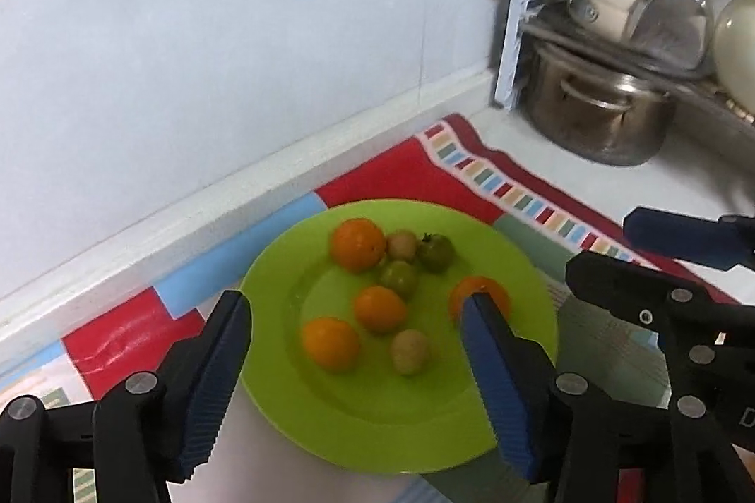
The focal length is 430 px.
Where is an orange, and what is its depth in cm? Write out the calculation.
Pixel: (331, 342)
Edge pixels: (302, 344), (360, 344)
Apparent size = 360 - 302 = 58 px
True size ≈ 3.5 cm
Depth = focal length × true size / apparent size = 430 × 3.5 / 58 = 25.9 cm
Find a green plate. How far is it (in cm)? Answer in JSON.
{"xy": [370, 418], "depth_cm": 23.1}
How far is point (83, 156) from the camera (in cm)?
23.1
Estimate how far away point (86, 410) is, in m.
0.07
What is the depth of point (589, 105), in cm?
40.2
